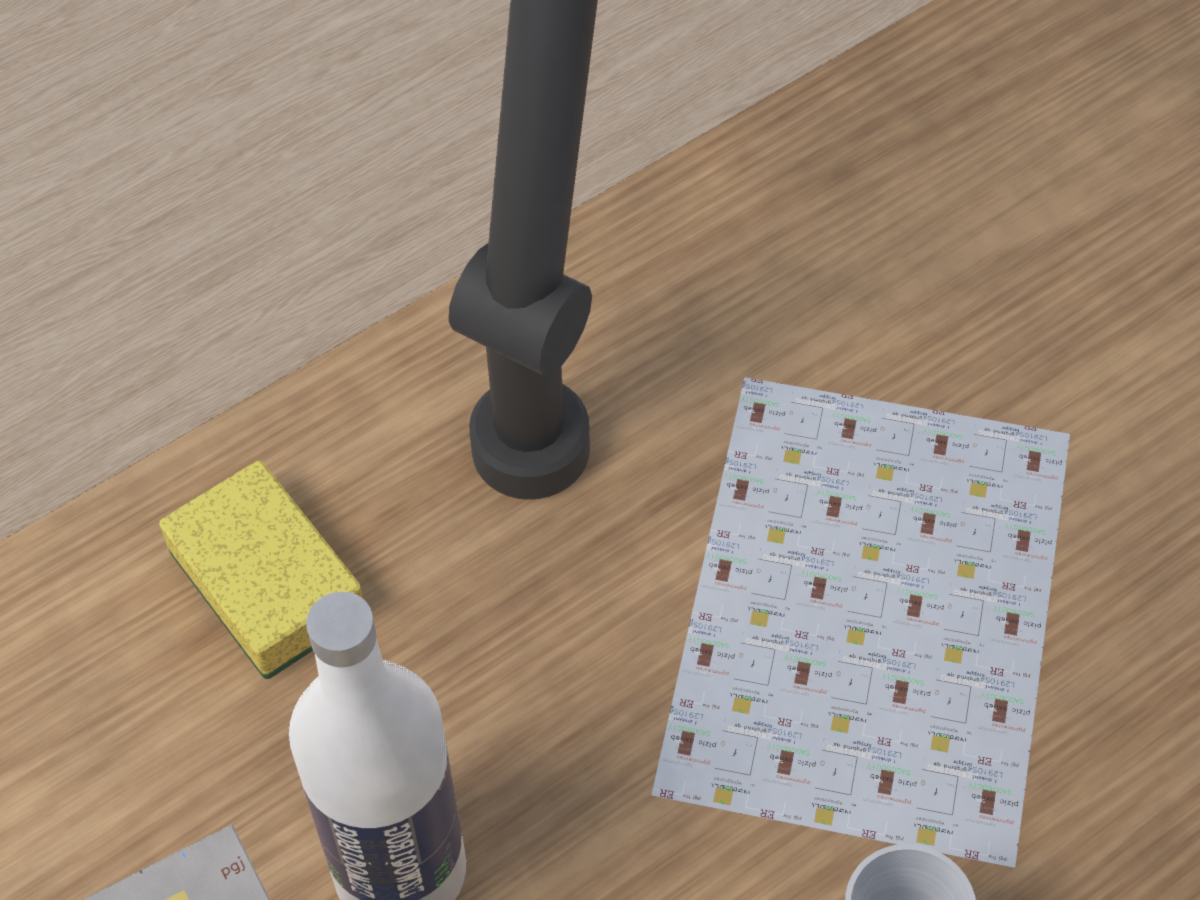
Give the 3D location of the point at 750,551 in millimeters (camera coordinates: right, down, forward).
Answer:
(93, 63, 1353)

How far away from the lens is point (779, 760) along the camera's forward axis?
4.197 feet

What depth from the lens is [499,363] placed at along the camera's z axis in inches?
50.36

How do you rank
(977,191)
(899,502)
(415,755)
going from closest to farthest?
1. (415,755)
2. (899,502)
3. (977,191)

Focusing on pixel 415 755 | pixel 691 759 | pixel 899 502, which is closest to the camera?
pixel 415 755

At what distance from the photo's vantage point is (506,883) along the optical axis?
1242mm

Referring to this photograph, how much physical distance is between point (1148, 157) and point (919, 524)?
13.47 inches

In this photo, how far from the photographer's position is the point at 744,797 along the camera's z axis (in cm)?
126.7

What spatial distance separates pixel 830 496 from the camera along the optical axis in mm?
1374

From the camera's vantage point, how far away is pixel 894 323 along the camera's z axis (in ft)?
4.735

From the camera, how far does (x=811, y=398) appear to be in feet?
4.634

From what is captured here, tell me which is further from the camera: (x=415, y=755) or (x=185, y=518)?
(x=185, y=518)

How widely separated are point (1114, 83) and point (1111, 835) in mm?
568

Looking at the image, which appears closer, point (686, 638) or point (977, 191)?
point (686, 638)

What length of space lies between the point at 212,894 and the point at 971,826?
452 millimetres

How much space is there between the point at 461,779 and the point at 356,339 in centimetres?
32.2

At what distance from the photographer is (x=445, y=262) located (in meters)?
2.382

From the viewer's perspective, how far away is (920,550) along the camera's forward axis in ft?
4.437

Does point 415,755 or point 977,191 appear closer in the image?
point 415,755

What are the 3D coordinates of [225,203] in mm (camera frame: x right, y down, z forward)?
(-414, -273, 2429)

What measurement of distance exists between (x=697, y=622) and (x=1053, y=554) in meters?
0.224

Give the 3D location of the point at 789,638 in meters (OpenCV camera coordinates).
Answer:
(0.114, 0.113, 1.321)

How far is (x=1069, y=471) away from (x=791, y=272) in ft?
0.753
